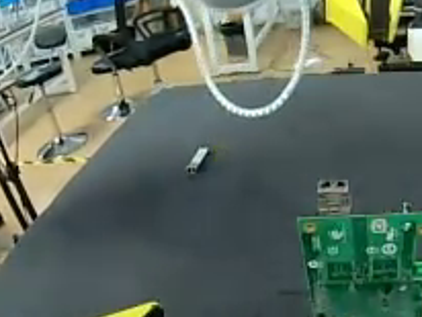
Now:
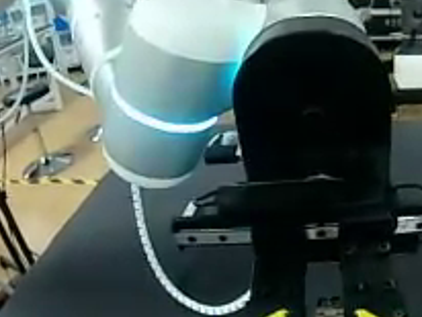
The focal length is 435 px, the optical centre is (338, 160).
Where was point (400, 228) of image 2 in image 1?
moved
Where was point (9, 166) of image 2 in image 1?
[22, 148]
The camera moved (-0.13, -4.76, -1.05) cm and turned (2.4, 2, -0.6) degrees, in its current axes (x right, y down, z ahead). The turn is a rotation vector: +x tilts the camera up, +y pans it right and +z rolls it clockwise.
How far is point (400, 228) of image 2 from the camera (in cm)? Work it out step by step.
In image 1: it moved, so can't triangulate
Estimated depth ~ 19.3 cm
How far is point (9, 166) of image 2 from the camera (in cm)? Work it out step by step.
In image 1: (22, 148)
Lens distortion: too large to triangulate
Estimated depth ~ 239.7 cm
